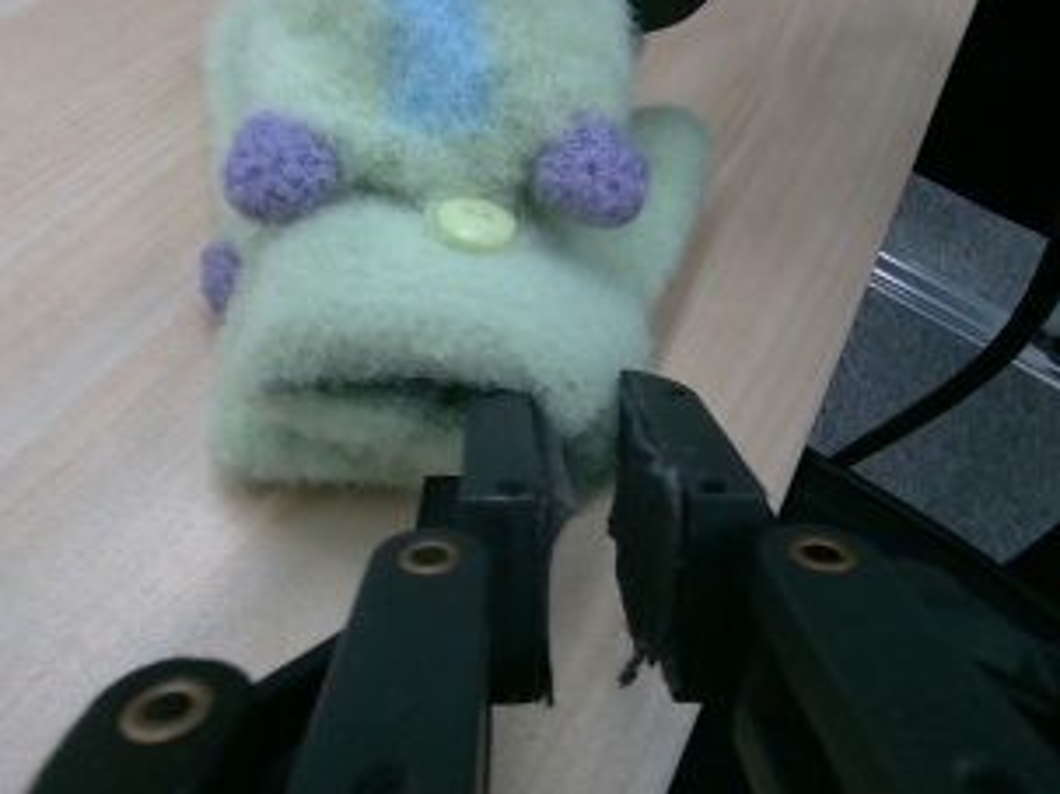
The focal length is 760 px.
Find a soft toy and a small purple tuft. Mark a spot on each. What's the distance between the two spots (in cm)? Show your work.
Soft toy: pixel (463, 197), depth ≈ 10.5 cm
Small purple tuft: pixel (592, 180), depth ≈ 9.7 cm
Gap in the image plane ≈ 1.7 cm
Depth gap = 10.5 - 9.7 = 0.8 cm
Straight-line distance = √(gap in the image plane² + depth gap²) = √(1.7² + 0.8²) = 1.9 cm
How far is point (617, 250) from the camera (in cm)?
11.1
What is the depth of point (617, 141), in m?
0.097
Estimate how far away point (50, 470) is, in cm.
11.5
